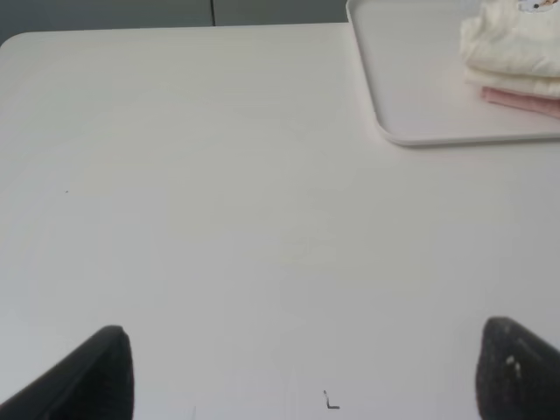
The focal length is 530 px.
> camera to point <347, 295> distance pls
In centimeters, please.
The depth is 41.7 cm.
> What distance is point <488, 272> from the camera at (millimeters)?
Approximately 433 mm.
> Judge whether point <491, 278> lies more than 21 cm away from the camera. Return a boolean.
True
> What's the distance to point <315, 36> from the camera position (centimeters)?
The depth is 64.2 cm.
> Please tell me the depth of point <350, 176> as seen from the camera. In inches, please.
Somewhere near 19.6 in.
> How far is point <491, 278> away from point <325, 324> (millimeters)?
I get 141 mm.
